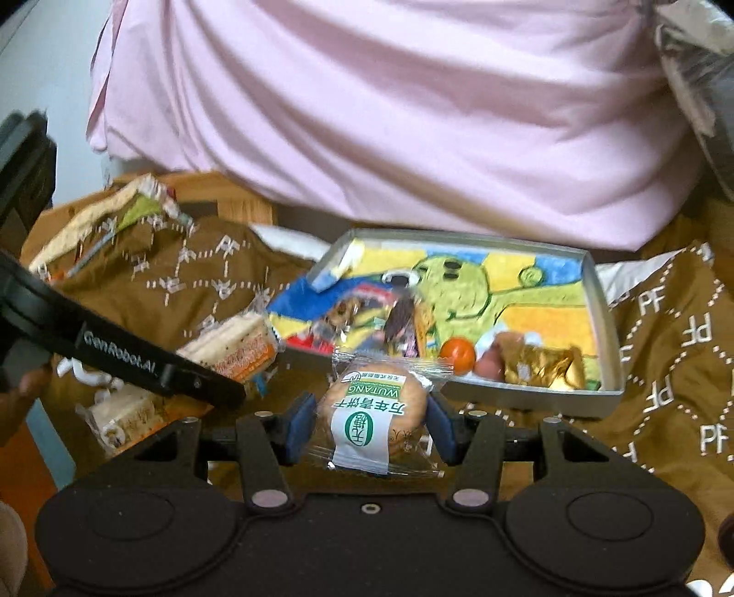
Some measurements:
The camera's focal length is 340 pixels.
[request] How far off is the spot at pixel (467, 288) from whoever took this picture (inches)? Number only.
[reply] 16.5
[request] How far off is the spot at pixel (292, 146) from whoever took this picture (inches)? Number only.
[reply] 18.5
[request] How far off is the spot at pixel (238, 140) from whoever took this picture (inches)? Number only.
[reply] 19.0
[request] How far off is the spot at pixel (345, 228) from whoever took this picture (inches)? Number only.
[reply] 21.1
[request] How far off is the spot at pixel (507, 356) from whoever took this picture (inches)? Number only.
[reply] 10.5
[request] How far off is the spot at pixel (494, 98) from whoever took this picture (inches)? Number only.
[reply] 15.0
